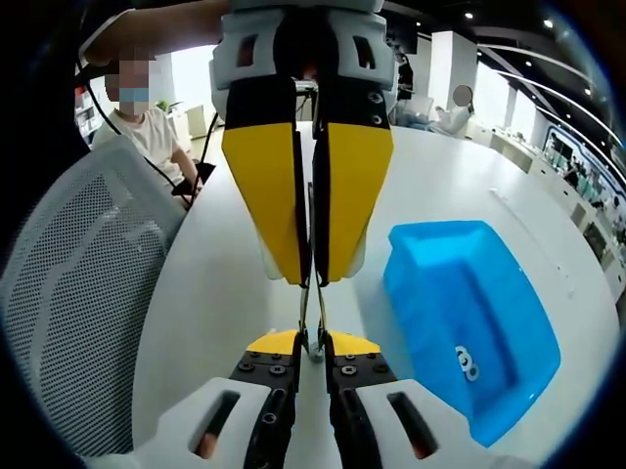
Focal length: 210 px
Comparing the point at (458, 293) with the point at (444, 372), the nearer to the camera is the point at (444, 372).
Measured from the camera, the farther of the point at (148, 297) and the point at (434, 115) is the point at (434, 115).
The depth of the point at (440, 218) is 243 millimetres.
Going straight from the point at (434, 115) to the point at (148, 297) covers 3581 millimetres.
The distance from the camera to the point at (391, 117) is 1832 millimetres.
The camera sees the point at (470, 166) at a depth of 419 millimetres.
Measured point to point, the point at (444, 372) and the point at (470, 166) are 556 millimetres apart.
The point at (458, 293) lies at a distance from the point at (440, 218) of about 123 millimetres.
